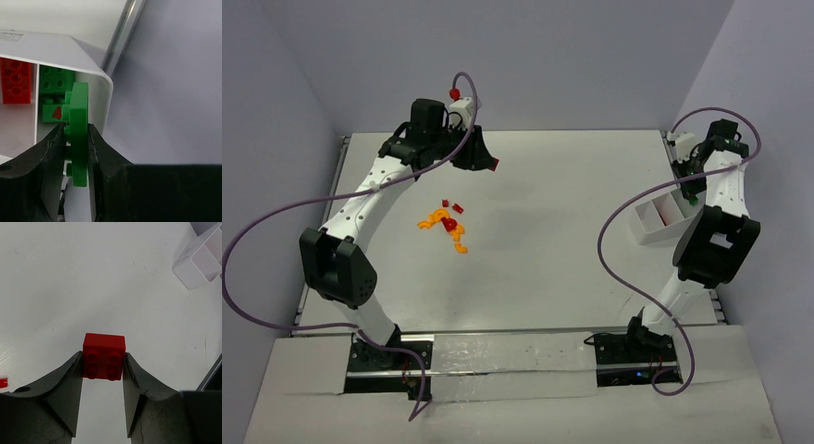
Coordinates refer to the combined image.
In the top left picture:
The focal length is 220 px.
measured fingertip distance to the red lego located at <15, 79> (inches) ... 4.9
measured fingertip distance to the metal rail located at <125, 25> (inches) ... 6.7
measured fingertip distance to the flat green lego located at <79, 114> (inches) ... 1.1
